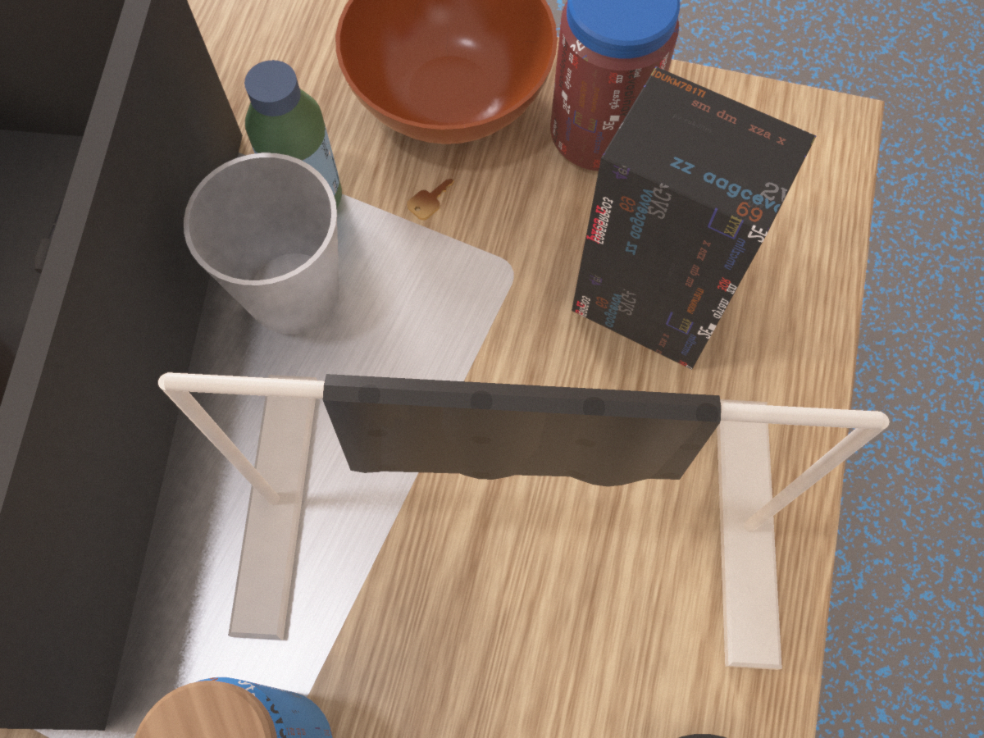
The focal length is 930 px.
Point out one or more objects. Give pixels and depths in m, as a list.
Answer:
- box [681, 213]: 0.459 m
- bottle [288, 120]: 0.550 m

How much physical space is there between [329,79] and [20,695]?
458mm

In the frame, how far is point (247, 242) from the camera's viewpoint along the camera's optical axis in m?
0.60

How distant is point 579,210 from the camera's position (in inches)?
25.40

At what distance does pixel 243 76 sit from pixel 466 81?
16.5 cm

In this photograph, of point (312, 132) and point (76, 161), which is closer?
point (76, 161)

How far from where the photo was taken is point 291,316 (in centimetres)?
57.5

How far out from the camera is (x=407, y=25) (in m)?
0.68

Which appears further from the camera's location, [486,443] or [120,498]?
[120,498]

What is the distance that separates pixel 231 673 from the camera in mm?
531

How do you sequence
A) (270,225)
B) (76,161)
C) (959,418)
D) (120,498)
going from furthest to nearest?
1. (959,418)
2. (270,225)
3. (120,498)
4. (76,161)

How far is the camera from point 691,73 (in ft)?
2.26

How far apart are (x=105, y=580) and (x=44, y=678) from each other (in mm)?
67

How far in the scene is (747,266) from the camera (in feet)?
1.54

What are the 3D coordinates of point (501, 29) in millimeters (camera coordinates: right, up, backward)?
(7, 248, -678)

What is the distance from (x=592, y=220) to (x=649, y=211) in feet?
0.14

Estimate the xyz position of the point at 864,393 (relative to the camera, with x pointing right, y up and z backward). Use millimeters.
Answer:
(512, -33, -1274)

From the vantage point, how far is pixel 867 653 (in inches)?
45.19
